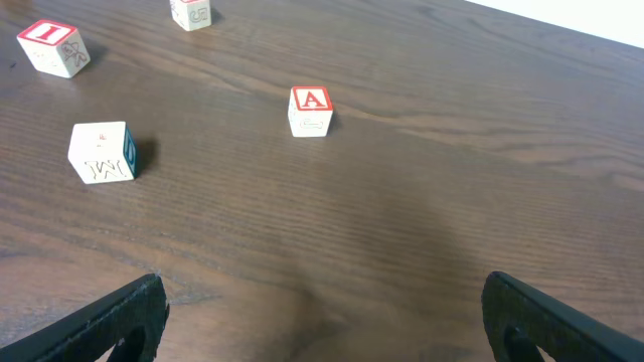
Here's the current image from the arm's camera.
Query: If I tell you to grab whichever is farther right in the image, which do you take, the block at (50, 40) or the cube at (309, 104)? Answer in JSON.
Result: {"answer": "the cube"}
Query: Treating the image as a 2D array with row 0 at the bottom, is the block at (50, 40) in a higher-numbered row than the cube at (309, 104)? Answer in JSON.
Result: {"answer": "yes"}
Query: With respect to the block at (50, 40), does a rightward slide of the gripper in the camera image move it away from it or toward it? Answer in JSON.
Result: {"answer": "away from it"}
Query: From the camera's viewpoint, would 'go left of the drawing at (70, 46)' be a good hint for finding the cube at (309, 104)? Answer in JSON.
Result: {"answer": "no"}
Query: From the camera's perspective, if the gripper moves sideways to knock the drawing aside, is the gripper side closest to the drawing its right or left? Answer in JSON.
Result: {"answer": "left"}
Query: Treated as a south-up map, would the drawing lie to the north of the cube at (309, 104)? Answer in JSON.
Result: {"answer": "no"}
